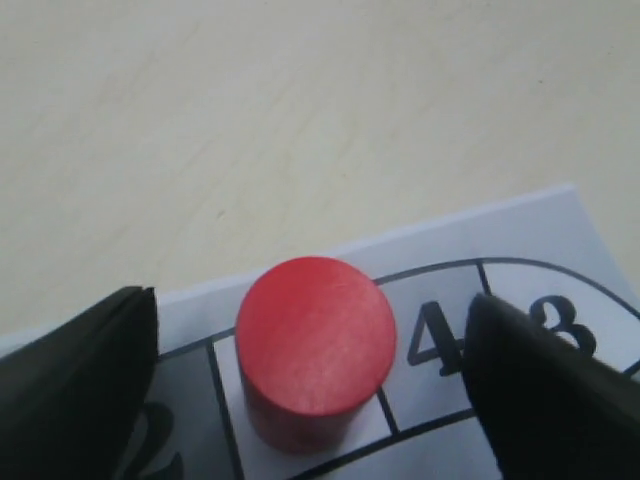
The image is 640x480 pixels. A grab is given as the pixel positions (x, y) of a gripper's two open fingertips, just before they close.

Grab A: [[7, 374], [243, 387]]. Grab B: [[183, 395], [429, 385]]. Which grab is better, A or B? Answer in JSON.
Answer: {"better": "B", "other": "finger_hits_object"}

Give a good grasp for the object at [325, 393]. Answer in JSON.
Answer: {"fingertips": [[199, 352], [418, 390]]}

